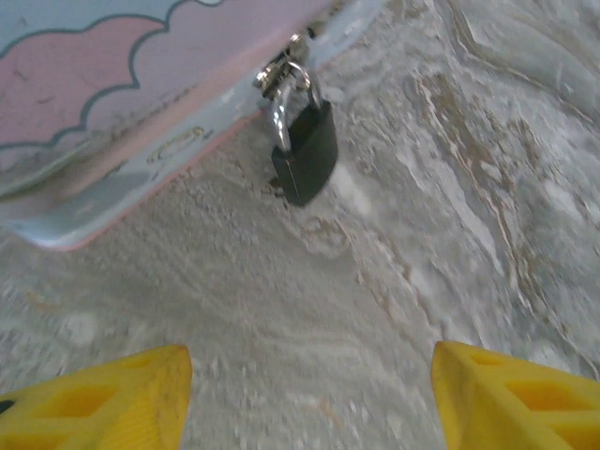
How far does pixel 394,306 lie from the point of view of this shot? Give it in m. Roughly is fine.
0.16 m
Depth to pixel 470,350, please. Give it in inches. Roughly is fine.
3 in
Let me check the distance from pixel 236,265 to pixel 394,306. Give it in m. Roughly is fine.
0.07 m
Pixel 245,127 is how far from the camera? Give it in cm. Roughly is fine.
15 cm
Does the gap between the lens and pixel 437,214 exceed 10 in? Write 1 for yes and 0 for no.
0
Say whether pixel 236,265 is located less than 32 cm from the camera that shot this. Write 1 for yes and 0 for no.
1
